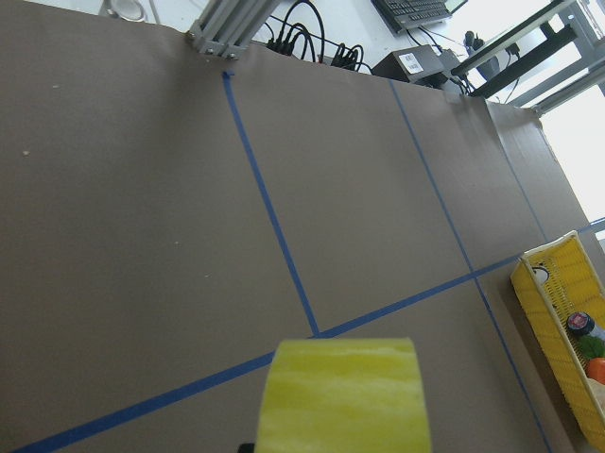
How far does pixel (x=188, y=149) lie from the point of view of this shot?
47.6 centimetres
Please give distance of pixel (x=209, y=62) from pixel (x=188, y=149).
14.0 centimetres
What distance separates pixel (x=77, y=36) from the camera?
44.1 centimetres
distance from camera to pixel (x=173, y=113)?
48.1 centimetres
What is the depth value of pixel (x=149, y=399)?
35.7 centimetres
